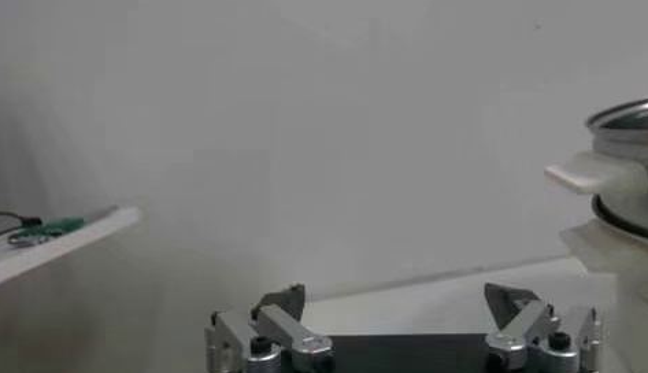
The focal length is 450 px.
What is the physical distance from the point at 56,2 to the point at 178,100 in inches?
9.32

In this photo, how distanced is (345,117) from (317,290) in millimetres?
279

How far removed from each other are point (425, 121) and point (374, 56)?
116mm

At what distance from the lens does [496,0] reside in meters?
0.589

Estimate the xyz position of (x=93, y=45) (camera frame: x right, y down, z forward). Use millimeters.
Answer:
(-351, -216, 731)

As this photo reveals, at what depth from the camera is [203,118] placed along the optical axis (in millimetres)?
716

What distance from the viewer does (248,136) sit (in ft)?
2.318

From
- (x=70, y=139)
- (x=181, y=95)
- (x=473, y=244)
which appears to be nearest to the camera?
(x=473, y=244)

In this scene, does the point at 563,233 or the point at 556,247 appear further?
the point at 556,247

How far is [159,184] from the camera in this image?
2.481ft

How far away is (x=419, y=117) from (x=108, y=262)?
0.579 m

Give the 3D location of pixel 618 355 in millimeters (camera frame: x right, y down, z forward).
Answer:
(274, 157, 391)

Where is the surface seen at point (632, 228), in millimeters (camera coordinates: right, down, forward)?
(220, 30, 301)

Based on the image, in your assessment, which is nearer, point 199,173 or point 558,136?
point 558,136

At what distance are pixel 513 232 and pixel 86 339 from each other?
76.4cm

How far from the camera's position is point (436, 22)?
61.2cm

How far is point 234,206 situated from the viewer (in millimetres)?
735

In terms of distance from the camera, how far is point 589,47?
57.2 centimetres

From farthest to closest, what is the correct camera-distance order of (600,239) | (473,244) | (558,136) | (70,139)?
1. (70,139)
2. (473,244)
3. (558,136)
4. (600,239)

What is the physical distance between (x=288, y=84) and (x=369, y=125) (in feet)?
0.439

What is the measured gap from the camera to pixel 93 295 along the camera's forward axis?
2.726 feet

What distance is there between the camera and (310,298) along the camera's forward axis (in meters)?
0.740

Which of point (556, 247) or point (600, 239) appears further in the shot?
point (556, 247)
